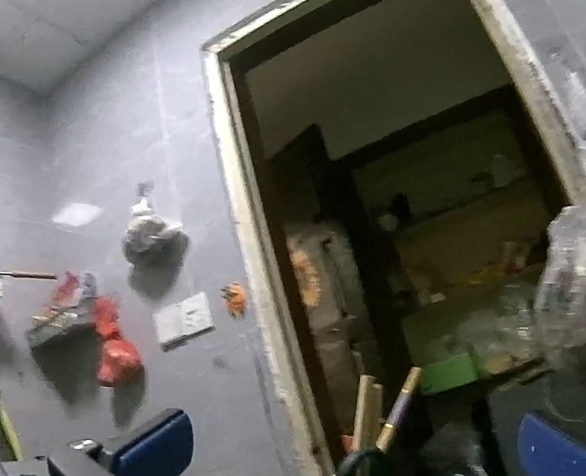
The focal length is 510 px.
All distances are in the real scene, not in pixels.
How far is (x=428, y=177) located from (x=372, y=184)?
290 millimetres

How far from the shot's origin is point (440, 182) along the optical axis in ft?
7.771

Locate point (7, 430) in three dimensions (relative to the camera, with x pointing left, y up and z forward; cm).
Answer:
(80.1, -49.3, 117.9)

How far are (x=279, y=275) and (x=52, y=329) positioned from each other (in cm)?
70.5

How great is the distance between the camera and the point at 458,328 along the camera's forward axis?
2181 mm

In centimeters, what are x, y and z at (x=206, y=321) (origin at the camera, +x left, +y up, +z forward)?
(21.1, -19.9, 122.7)

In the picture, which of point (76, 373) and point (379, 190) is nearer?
point (76, 373)

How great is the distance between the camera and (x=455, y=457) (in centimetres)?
180.1

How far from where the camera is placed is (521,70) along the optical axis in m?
0.993

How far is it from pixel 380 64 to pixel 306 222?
738 mm

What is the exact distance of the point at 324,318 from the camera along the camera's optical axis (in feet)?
6.432

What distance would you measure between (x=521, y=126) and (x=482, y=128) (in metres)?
0.208

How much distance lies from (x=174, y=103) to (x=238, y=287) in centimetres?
60.7

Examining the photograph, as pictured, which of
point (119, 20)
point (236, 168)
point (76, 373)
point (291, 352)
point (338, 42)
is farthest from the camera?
point (338, 42)

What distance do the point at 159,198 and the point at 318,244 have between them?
802 millimetres

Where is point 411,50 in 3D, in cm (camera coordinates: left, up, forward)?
(-47.6, 79.8, 202.2)

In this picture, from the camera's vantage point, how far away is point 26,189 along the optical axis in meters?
1.623

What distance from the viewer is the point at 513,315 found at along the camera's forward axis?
2.068 m

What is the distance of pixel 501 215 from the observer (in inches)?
84.99

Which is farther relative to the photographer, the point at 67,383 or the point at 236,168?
the point at 67,383

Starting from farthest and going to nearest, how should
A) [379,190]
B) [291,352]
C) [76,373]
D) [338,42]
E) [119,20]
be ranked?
[379,190], [338,42], [119,20], [76,373], [291,352]

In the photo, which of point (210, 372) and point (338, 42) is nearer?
point (210, 372)

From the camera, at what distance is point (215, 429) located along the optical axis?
116.1cm
